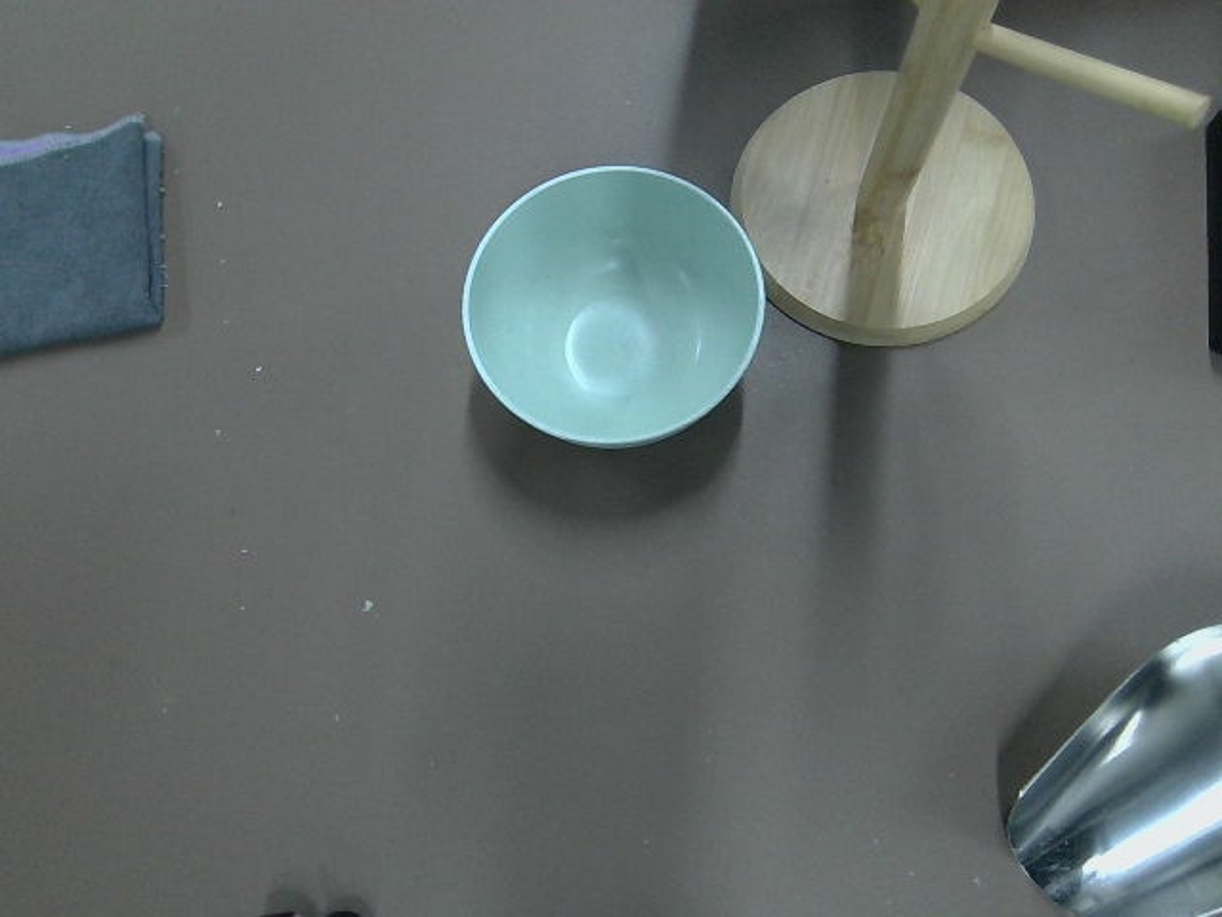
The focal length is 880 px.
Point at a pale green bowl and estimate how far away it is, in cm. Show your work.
Pixel: (613, 297)
Edge pixels: (510, 409), (716, 202)
Apparent size = √((716 − 510)² + (409 − 202)²) = 292 px
Actual size ≈ 13.1 cm
Depth = focal length × actual size ÷ apparent size = 880 × 13.1 ÷ 292 = 39.5 cm
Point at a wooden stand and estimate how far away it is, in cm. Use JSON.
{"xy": [884, 199], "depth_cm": 41.9}
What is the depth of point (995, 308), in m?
0.435
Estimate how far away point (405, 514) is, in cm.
42.7
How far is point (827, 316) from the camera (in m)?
0.427
